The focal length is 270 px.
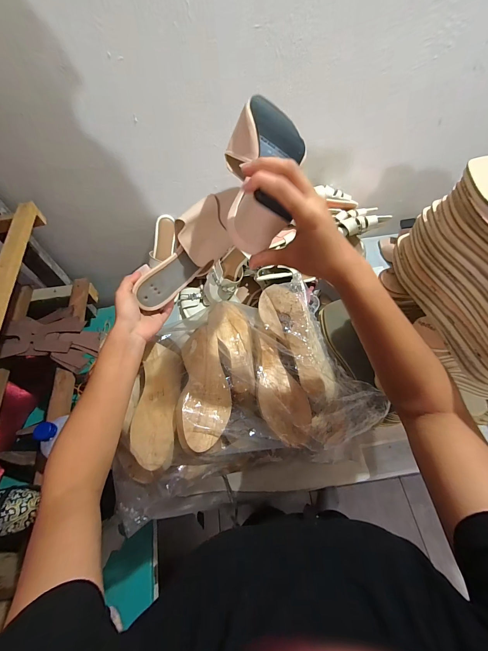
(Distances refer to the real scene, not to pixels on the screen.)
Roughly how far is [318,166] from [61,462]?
0.81 meters

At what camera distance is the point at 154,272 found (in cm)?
42.3

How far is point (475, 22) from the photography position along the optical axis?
1.709ft

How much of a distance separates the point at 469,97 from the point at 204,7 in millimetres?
624

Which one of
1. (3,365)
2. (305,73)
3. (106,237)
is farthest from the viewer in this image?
(106,237)

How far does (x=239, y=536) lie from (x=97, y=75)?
1.14 meters

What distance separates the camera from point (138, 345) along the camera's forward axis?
395mm

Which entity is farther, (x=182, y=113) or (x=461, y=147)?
(x=461, y=147)

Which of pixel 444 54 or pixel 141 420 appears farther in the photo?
pixel 444 54

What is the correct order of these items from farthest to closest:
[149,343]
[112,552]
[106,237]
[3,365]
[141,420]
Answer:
[106,237] → [3,365] → [112,552] → [149,343] → [141,420]

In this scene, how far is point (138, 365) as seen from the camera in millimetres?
398

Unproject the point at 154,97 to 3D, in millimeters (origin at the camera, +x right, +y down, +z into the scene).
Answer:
(-180, -460, 552)

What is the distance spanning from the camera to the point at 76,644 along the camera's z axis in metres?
0.56

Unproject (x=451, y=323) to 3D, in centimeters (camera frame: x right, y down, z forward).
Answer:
(25.2, -0.2, 33.3)

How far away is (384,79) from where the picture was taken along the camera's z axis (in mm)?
586

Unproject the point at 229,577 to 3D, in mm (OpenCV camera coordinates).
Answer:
(-40, 684, 742)

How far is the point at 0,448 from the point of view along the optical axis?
737mm

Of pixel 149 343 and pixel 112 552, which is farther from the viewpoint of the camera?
pixel 112 552

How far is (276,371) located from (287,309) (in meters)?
0.11

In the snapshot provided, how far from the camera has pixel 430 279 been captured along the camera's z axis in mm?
350

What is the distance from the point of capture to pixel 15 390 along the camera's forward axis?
0.76 m

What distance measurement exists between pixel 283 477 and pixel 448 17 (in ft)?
3.08

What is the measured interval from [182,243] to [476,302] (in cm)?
38.4
